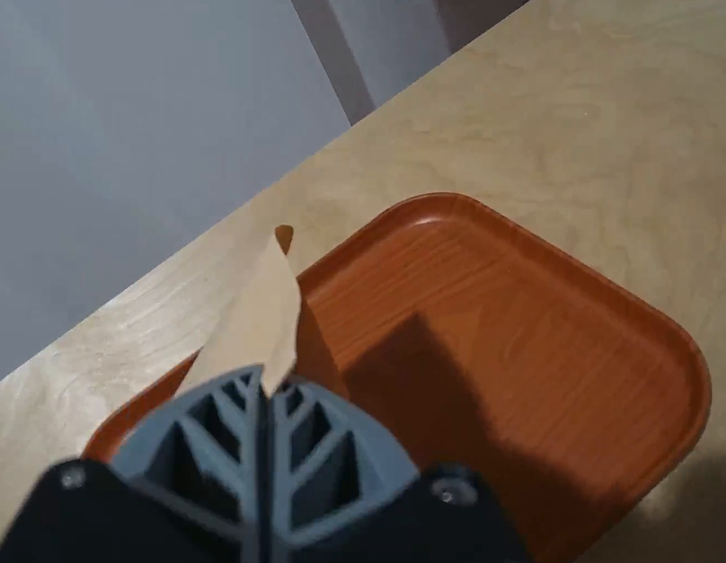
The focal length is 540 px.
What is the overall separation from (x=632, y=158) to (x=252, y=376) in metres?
0.235

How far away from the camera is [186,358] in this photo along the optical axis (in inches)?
10.48

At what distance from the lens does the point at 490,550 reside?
6.9cm

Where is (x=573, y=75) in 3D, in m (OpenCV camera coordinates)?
(0.129, -0.121, 0.323)

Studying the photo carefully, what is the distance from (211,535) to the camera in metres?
0.069

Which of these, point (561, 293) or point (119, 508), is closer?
point (119, 508)

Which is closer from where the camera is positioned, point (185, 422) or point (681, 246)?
point (185, 422)

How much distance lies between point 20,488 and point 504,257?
280 millimetres

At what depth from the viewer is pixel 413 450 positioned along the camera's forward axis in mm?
212

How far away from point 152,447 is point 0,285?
154.3cm

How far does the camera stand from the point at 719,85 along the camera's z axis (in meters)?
0.275

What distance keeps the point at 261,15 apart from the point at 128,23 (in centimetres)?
30.0

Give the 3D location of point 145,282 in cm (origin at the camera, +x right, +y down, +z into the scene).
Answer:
(-14.4, 0.3, 34.7)

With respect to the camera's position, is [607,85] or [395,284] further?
[607,85]

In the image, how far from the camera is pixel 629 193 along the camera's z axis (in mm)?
255

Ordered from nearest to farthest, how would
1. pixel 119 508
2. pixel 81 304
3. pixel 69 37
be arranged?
1. pixel 119 508
2. pixel 69 37
3. pixel 81 304

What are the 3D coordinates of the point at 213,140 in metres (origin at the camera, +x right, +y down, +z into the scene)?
(-0.350, -0.336, 1.242)

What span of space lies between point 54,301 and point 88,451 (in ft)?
4.517

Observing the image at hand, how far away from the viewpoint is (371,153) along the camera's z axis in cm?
34.7

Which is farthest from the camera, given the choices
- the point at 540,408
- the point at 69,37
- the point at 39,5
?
the point at 69,37

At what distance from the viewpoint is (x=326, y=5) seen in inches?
54.93

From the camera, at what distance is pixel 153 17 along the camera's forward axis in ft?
3.359

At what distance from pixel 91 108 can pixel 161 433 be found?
1.344 meters
